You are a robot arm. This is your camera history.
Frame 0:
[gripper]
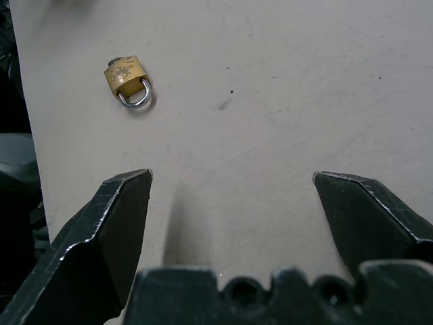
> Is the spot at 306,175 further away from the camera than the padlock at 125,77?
No
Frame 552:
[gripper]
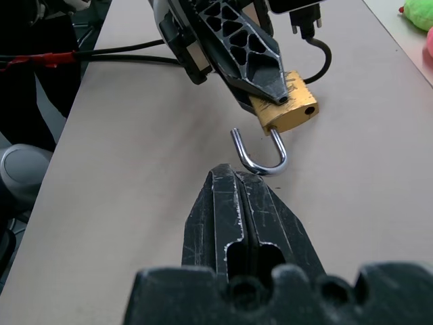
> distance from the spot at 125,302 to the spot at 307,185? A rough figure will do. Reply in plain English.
The direct distance between the spot at 125,302 and the spot at 307,185 works out to 16 cm.
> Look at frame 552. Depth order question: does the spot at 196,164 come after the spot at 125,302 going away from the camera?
Yes
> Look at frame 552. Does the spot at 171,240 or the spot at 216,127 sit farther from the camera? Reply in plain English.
Between the spot at 216,127 and the spot at 171,240, the one that lies farther from the camera is the spot at 216,127.
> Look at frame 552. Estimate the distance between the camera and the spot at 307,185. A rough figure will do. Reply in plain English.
The spot at 307,185 has a depth from the camera of 22 cm.
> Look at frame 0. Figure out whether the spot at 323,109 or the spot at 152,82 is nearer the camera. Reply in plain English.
Checking the spot at 152,82 against the spot at 323,109, the one with less depth is the spot at 323,109.
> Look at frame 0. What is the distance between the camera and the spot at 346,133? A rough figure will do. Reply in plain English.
The photo places the spot at 346,133 at a depth of 13 cm.
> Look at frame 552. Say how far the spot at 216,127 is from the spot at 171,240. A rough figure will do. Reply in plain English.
Straight-line distance, the spot at 216,127 to the spot at 171,240: 11 cm.
